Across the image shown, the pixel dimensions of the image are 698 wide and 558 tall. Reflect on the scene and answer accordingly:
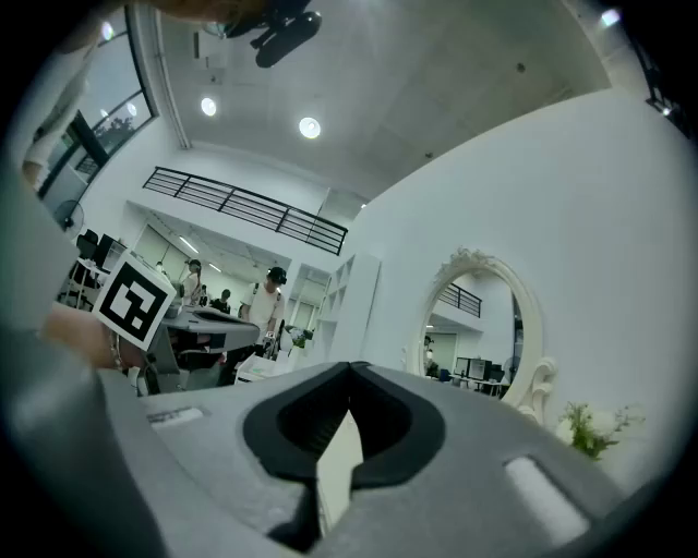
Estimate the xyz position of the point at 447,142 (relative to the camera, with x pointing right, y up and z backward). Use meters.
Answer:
(2.386, 3.338, -2.943)

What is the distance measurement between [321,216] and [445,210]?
3.96 meters

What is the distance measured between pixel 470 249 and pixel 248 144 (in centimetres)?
594.3

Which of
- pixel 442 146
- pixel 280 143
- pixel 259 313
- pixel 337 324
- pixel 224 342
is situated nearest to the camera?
pixel 224 342

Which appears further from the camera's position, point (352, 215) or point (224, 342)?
point (352, 215)

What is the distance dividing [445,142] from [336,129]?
8.959 ft

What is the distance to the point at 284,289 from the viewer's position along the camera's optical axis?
3.20 meters

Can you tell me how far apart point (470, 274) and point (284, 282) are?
5.207ft

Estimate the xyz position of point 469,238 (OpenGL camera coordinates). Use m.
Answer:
(0.552, 0.190, -0.647)

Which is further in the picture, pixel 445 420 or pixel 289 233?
pixel 289 233

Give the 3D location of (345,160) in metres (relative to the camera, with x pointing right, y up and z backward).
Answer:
(-0.121, 3.293, -3.979)

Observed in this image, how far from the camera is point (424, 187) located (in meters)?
1.18

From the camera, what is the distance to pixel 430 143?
124.08 inches

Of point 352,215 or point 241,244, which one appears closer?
point 241,244

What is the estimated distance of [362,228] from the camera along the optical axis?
8.958 ft

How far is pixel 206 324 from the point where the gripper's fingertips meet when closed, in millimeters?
164

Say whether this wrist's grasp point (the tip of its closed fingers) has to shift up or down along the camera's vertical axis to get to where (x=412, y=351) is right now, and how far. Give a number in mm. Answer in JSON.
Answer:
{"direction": "down", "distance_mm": 285}

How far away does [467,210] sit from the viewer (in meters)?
0.70

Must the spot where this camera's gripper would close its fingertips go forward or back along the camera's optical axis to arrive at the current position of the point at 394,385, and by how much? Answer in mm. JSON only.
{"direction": "back", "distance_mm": 33}

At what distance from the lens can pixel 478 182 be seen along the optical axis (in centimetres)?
65.5

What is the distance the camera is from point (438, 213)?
3.036ft

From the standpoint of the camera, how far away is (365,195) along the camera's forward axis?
185.89 inches

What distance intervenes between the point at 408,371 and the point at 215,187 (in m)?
5.31

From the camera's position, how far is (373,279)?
4.718 ft

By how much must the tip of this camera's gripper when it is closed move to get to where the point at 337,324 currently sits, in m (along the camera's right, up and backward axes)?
(-0.085, -0.295, -1.130)

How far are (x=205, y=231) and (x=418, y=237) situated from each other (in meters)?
4.46

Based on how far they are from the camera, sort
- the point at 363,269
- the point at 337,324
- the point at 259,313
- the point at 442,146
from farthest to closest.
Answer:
the point at 442,146
the point at 259,313
the point at 363,269
the point at 337,324
